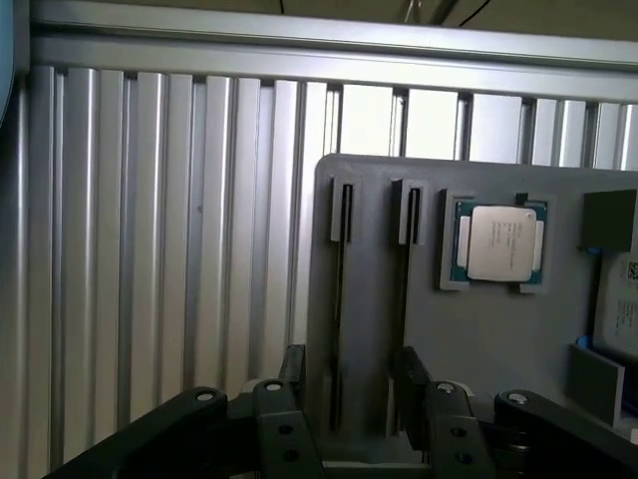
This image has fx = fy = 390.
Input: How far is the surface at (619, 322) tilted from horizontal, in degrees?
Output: 87
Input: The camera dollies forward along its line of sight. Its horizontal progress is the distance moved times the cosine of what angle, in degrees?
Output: 89
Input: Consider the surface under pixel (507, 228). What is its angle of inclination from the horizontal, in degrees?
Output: 2
